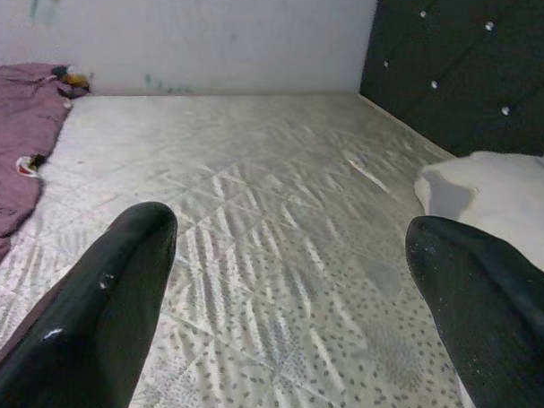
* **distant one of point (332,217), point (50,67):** Point (50,67).
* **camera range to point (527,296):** 63mm.
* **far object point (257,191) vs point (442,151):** Point (442,151).
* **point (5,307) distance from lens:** 522mm.
